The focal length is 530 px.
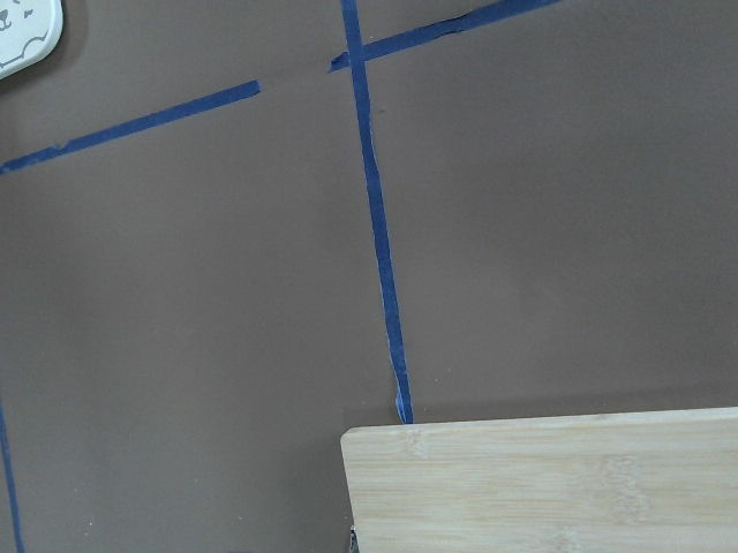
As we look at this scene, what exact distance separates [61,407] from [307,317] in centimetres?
25.8

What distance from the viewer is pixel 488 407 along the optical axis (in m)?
0.321

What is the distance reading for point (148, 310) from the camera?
0.415 metres

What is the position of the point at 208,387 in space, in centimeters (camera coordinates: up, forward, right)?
(-8.5, 39.9, -12.1)

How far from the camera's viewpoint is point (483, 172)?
31.3cm

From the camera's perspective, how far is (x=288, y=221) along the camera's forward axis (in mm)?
363

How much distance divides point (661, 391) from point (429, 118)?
0.201m

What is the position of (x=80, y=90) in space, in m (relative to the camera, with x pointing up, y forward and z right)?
(0.148, 0.425, -0.232)

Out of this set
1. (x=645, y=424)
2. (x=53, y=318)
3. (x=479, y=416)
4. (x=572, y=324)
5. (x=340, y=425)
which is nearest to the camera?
(x=645, y=424)

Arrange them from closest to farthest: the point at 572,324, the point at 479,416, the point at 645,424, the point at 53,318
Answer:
the point at 645,424, the point at 572,324, the point at 479,416, the point at 53,318

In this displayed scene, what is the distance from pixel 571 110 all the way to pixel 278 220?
196 millimetres

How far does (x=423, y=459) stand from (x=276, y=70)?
0.269 meters

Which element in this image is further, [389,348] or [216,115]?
[216,115]

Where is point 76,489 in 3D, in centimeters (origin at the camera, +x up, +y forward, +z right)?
(-18.5, 45.9, -25.4)

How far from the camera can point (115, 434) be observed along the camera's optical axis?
0.438 m

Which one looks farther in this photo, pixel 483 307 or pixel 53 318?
pixel 53 318

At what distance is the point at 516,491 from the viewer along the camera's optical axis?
302 mm

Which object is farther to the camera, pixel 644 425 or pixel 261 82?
pixel 261 82

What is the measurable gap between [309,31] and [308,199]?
0.109 m

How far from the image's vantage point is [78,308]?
0.443m

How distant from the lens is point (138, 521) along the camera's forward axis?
43.4 cm

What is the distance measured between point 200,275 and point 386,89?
0.190 metres

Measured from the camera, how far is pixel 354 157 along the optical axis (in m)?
0.342
